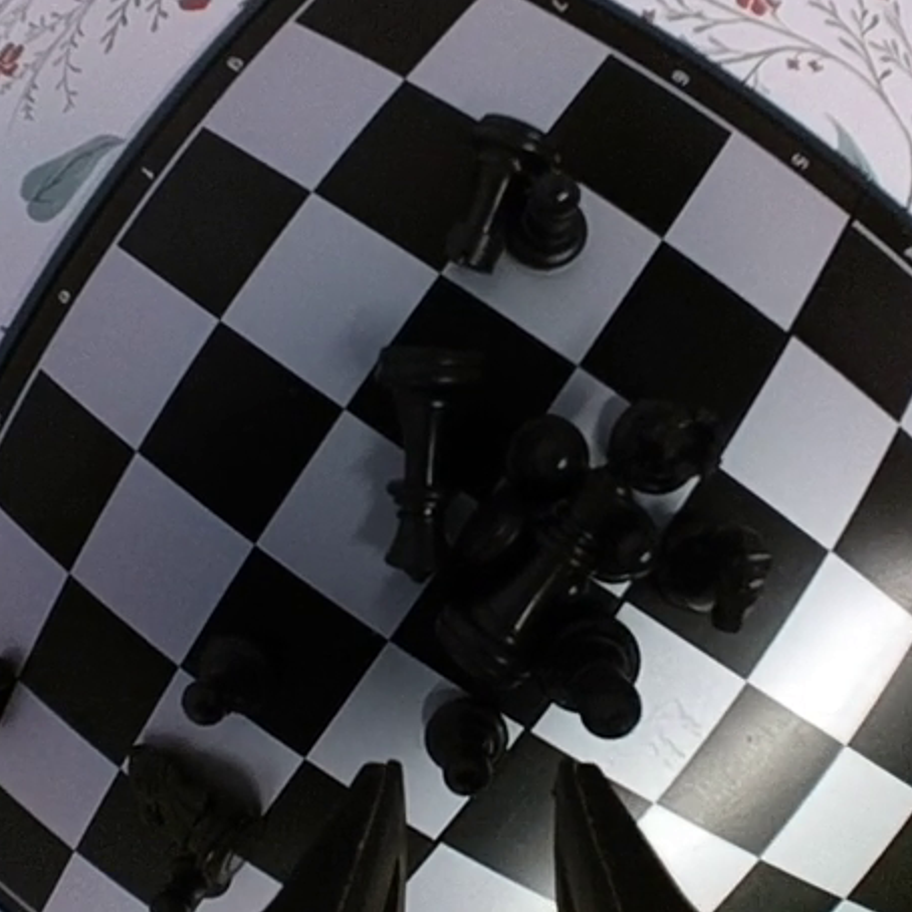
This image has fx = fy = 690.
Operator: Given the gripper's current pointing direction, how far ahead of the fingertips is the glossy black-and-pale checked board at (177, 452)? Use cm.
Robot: Approximately 5.2 cm.
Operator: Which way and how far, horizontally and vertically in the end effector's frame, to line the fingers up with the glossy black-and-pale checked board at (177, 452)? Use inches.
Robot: 2.4 in to the left and 1.2 in up.
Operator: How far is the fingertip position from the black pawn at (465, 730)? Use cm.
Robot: Approximately 2.7 cm.
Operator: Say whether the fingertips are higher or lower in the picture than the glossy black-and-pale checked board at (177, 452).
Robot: Lower.
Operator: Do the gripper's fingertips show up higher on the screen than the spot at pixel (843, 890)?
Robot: Yes.
